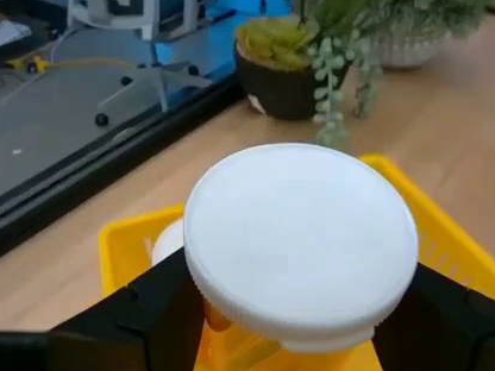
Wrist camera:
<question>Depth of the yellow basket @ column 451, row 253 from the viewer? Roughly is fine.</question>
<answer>about 0.17 m</answer>
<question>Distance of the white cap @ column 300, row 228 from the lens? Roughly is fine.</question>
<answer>about 0.07 m</answer>
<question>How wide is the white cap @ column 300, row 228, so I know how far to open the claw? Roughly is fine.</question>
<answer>about 0.04 m</answer>
